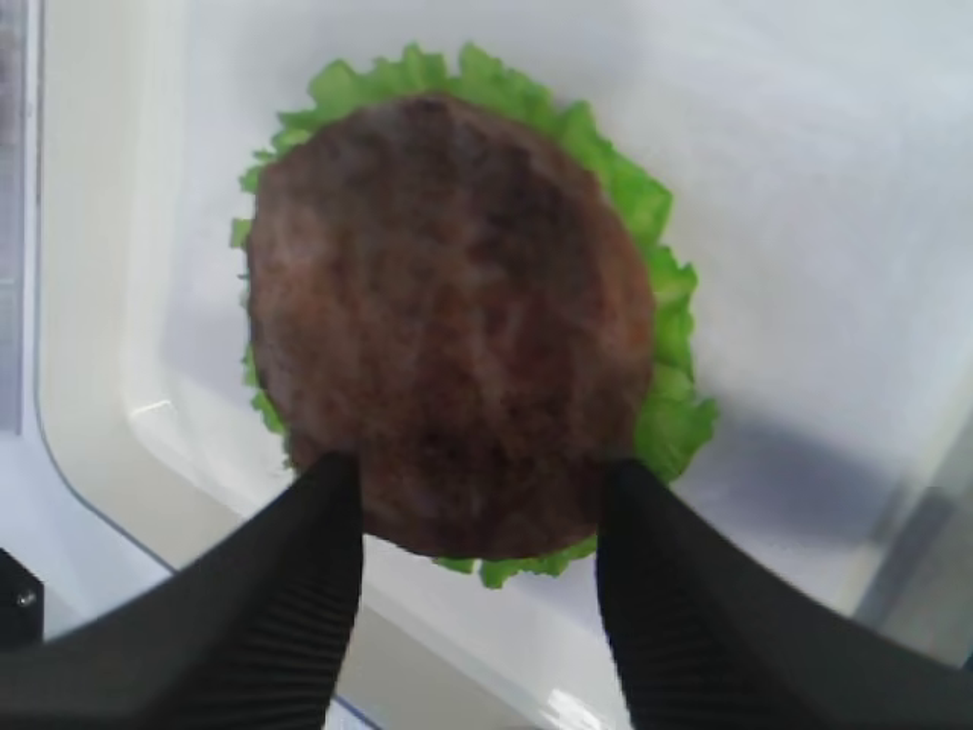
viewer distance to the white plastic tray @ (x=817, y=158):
0.14 m
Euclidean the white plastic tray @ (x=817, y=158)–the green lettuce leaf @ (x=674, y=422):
0.05 m
